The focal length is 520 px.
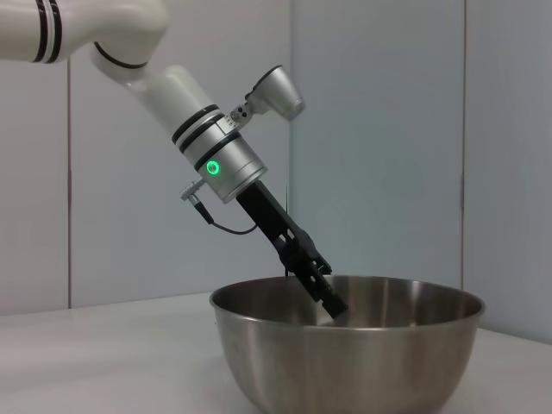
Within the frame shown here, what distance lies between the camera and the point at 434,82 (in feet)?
2.47

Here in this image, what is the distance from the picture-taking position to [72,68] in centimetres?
76.2

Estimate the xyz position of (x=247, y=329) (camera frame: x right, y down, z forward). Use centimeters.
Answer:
(-2.6, 8.9, 38.7)

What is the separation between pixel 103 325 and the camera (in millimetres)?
703

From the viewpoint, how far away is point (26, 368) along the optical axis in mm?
546

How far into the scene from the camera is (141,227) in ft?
2.73

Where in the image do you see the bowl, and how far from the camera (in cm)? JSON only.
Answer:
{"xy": [346, 362], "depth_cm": 36.0}

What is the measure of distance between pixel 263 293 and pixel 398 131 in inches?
15.43

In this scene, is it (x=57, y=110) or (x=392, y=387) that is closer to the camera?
(x=392, y=387)

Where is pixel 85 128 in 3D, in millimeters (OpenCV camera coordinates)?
(-289, -118, 776)

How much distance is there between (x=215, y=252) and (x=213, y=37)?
0.36 meters

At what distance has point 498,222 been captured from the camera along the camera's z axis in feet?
2.30

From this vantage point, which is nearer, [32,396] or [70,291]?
[32,396]

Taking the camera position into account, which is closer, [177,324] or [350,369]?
[350,369]

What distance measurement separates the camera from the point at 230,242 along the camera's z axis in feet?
3.01

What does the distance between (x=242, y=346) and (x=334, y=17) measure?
2.168ft

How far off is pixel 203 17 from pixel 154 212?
13.02 inches

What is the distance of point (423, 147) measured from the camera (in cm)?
77.9
